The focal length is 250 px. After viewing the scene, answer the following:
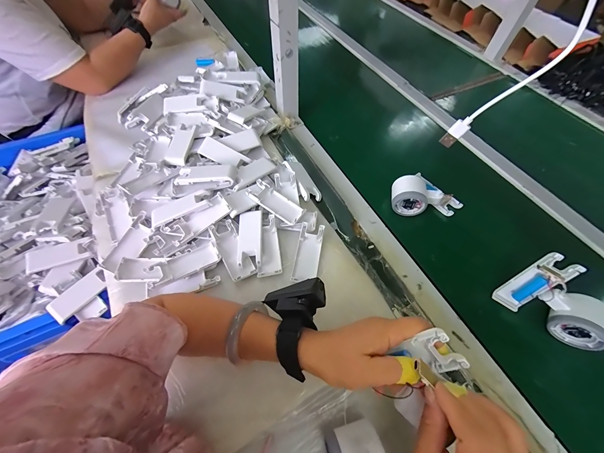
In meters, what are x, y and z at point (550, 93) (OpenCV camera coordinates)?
(0.677, -0.361, 0.691)

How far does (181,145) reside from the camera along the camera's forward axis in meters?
0.485

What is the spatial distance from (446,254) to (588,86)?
71.7 cm

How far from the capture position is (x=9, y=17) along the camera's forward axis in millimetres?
516

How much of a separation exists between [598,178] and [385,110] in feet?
2.691

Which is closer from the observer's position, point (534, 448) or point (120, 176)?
point (534, 448)

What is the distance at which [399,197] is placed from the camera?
44.8 centimetres

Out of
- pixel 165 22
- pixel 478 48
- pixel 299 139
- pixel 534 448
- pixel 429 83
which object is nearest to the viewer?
pixel 534 448

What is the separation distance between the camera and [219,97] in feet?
1.844

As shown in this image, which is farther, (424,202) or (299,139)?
(299,139)

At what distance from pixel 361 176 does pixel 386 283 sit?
249 mm

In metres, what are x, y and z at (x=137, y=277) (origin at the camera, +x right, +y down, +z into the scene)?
(-0.241, 0.075, 0.373)

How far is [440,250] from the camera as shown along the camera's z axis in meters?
0.438

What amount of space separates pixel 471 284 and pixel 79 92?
39.68 inches

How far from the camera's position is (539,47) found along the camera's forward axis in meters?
0.740

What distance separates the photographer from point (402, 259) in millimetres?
427

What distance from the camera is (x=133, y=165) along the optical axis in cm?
50.1

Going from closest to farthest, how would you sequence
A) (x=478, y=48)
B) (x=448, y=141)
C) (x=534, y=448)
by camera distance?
(x=448, y=141), (x=534, y=448), (x=478, y=48)

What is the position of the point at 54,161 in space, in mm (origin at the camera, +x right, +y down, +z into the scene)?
(-597, -158, 613)

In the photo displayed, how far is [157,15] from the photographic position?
0.688m

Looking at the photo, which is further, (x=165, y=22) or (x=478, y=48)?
(x=478, y=48)

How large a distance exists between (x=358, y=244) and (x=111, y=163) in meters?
0.501

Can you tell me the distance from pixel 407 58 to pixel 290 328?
5.031 ft
